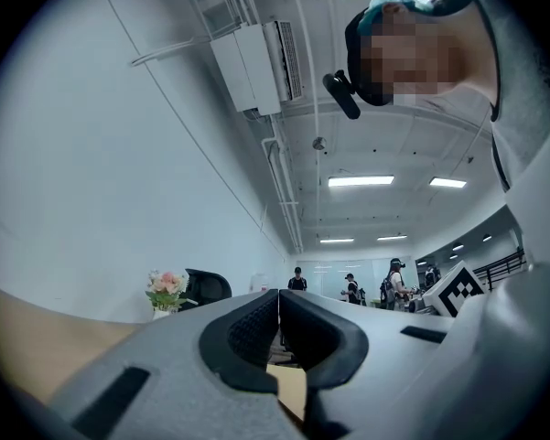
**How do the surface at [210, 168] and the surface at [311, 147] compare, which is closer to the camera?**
the surface at [210, 168]

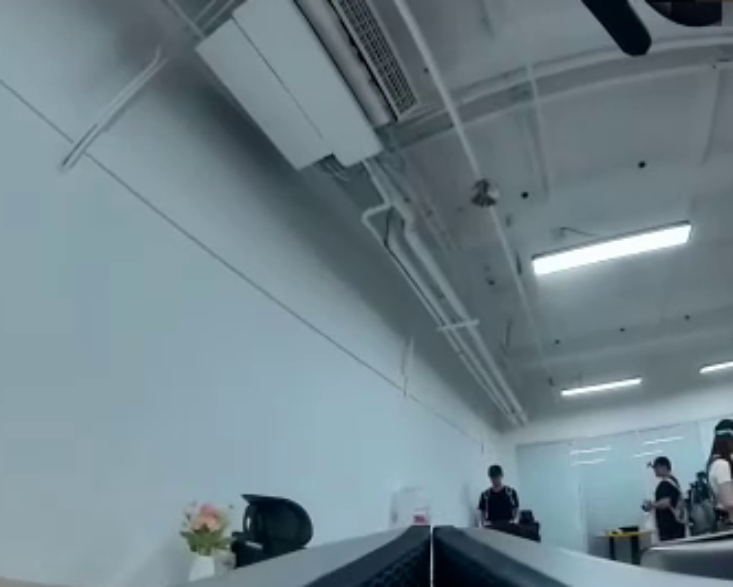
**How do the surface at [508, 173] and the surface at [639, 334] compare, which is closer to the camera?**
the surface at [508, 173]

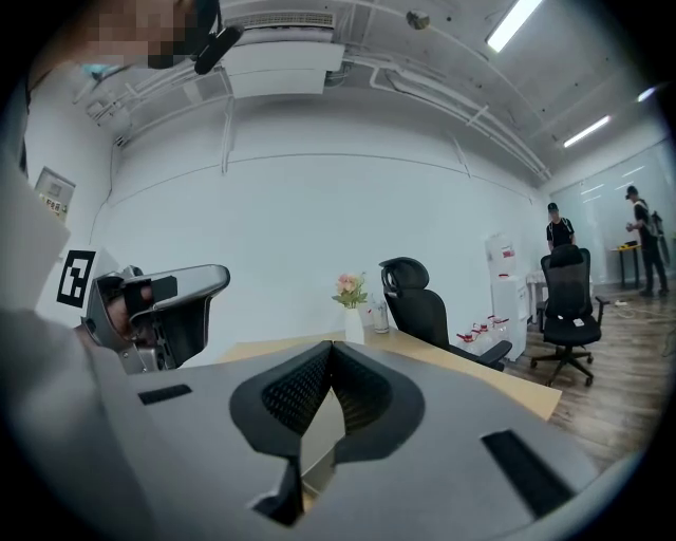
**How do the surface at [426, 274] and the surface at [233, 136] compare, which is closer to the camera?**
the surface at [426, 274]

